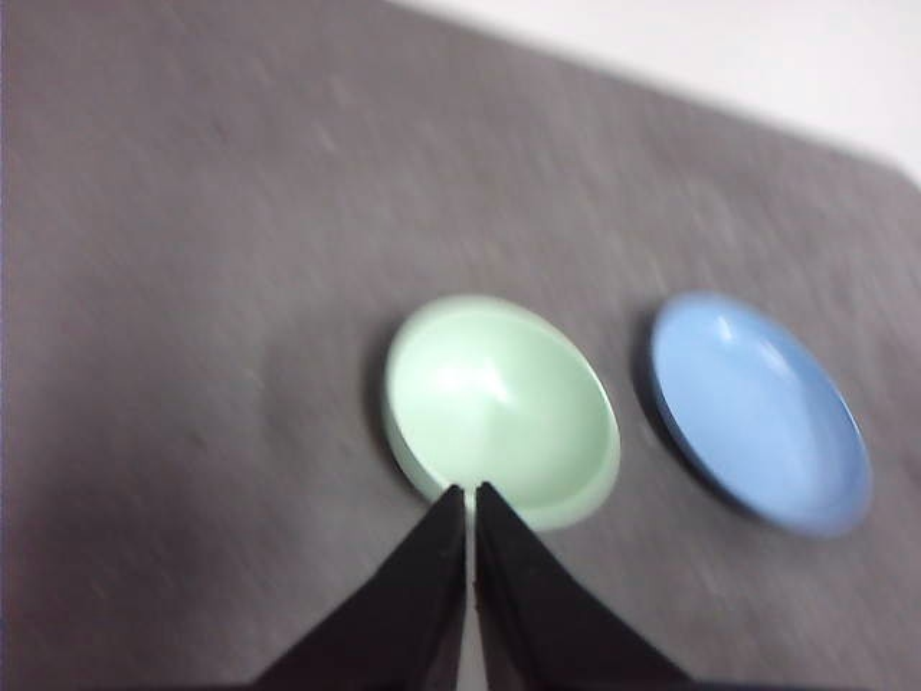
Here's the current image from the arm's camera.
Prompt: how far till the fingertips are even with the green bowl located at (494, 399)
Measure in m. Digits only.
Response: 0.27

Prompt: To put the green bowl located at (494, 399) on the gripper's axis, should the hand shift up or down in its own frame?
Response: down

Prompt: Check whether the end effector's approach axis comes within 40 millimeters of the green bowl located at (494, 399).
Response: No

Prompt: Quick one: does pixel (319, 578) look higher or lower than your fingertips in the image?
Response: Lower

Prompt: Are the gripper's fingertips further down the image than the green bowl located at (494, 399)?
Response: Yes

